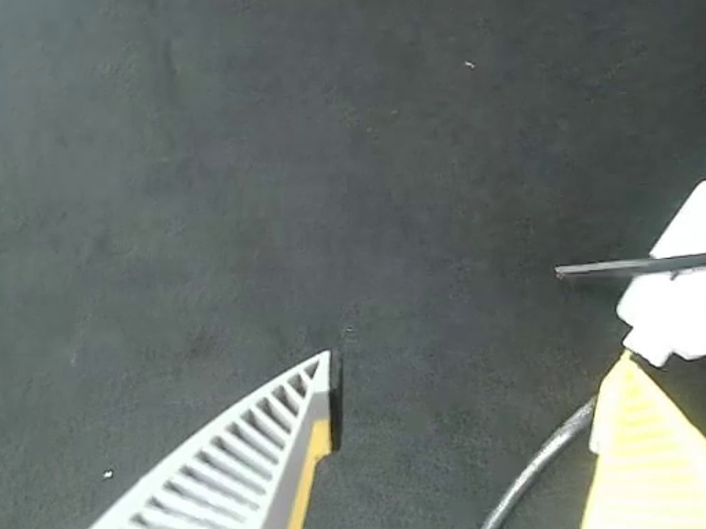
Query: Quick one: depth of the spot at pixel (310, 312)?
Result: About 0.250 m.
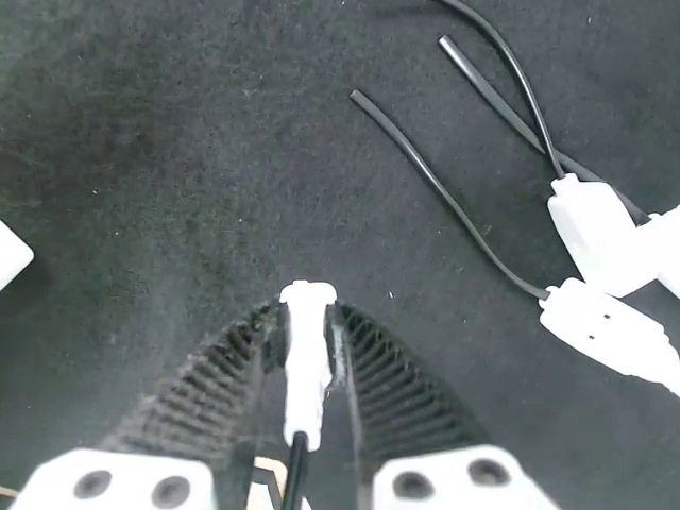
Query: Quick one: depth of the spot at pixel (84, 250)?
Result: About 0.216 m.
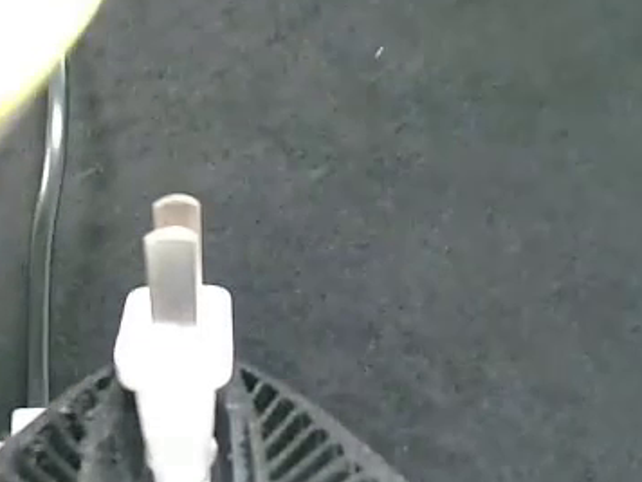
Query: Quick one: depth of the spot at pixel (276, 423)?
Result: About 0.117 m.
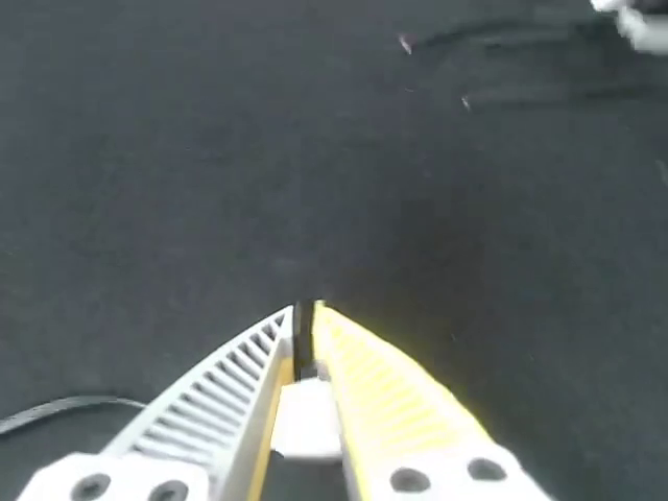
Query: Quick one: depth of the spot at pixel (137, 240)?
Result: About 0.203 m.
